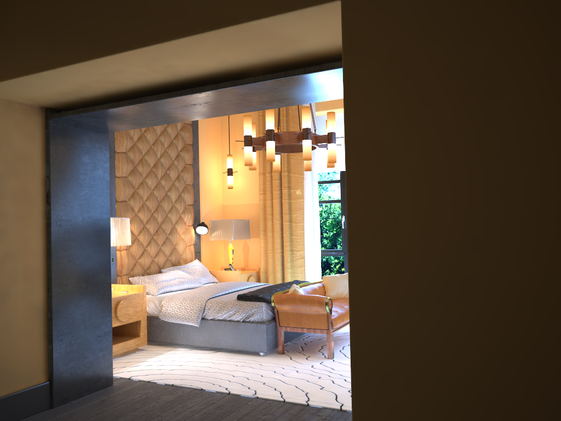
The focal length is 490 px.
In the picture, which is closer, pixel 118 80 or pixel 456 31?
pixel 456 31

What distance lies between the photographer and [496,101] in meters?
1.75

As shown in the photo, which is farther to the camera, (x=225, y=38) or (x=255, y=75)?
(x=255, y=75)

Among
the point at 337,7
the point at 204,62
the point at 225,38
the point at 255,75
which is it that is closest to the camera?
the point at 337,7

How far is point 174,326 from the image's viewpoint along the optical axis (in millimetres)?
5259

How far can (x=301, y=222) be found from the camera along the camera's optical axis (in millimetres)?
7150

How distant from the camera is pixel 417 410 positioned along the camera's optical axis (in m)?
1.86

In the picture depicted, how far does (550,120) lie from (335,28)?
1.07 metres

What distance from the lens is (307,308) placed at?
4.72 metres

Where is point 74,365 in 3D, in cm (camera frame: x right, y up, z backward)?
(-157, -111, -371)

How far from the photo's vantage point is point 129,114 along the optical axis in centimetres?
347

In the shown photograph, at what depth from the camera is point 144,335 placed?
5.19 m

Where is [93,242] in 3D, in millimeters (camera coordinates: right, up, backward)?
(-1504, -172, -3917)

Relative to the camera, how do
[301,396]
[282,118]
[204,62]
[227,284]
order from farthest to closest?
[282,118], [227,284], [301,396], [204,62]

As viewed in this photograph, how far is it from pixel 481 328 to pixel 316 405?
1.97 m

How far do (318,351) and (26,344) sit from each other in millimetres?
2704

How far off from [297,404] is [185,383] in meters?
1.05

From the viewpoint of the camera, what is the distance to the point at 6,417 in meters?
3.23

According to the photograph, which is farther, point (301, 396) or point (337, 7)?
point (301, 396)

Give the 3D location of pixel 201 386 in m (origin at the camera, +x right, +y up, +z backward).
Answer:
(-0.64, -1.34, -3.92)

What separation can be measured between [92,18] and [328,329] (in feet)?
10.9

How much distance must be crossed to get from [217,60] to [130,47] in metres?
0.46

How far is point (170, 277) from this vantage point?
609 centimetres
